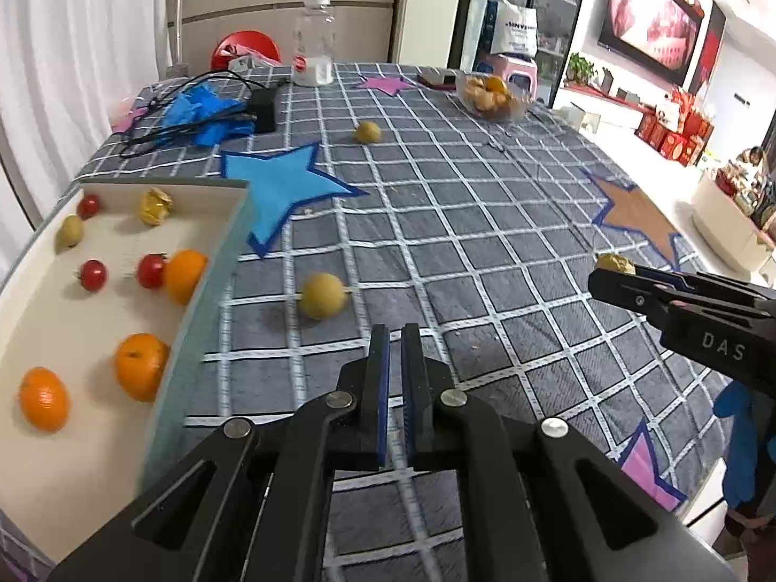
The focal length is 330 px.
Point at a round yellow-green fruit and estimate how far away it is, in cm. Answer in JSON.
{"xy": [324, 296], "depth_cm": 18.2}
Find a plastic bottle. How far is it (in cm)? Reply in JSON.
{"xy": [315, 23], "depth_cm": 41.4}
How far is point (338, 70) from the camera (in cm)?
55.7
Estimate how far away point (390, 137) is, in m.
0.369
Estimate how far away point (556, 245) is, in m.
0.267
